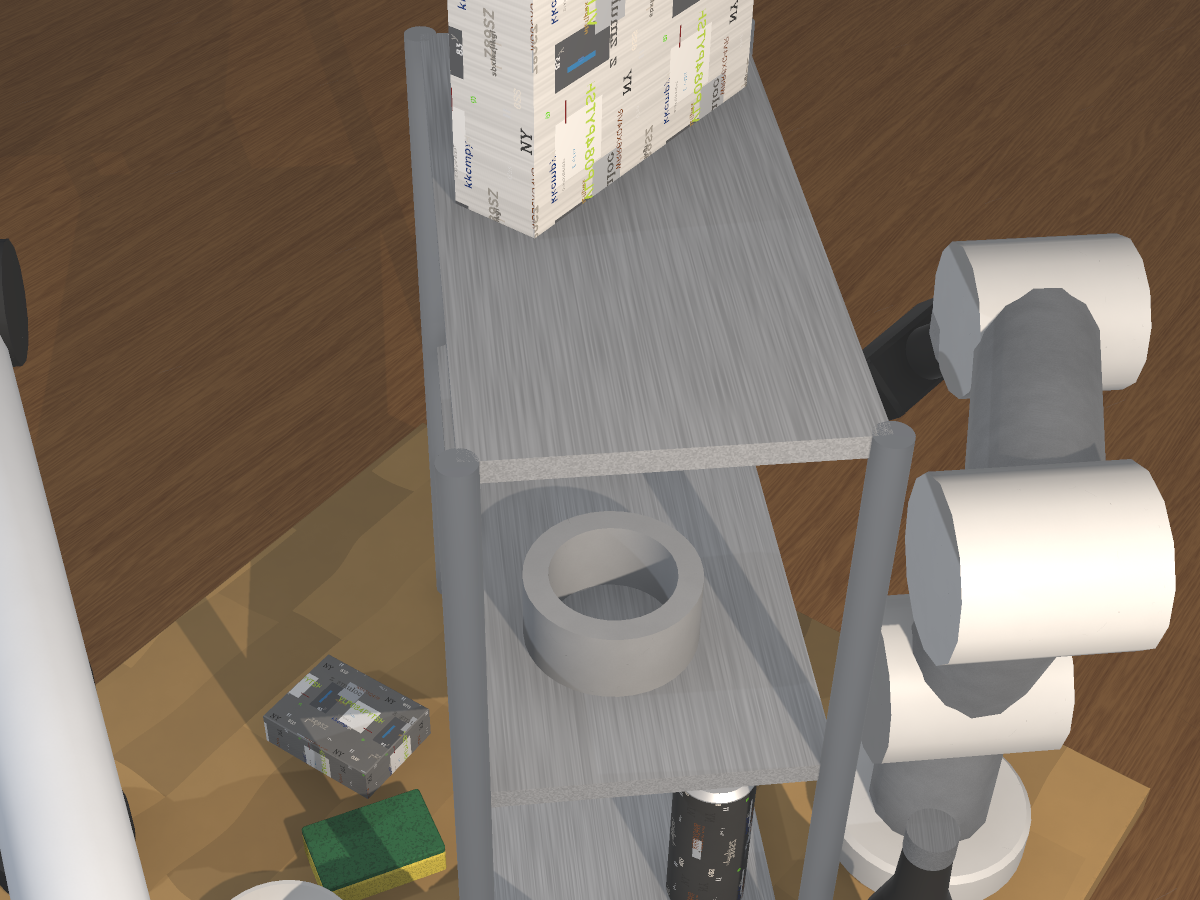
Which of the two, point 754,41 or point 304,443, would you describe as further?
point 754,41

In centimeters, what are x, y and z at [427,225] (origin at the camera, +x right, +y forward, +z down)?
(-11.7, 119.5, -15.2)

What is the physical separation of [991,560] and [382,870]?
496 mm

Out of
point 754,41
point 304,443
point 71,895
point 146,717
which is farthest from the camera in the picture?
point 754,41

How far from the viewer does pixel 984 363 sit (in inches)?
44.82

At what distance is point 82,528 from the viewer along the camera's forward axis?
7.872ft

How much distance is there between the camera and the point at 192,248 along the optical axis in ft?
9.53

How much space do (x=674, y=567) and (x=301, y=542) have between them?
0.53m

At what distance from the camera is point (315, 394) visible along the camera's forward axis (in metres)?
2.63

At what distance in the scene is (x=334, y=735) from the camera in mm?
1281

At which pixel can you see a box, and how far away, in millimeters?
[347, 725], 1289 millimeters

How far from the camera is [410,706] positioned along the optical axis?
4.276ft

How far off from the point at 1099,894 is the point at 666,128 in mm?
1301

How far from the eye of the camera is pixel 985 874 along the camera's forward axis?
3.926 feet

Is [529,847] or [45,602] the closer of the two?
[45,602]

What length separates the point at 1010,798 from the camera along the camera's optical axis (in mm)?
1243

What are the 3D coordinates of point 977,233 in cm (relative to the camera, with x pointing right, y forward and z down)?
(64.0, 298.3, -36.7)

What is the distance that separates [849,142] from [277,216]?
40.76 inches
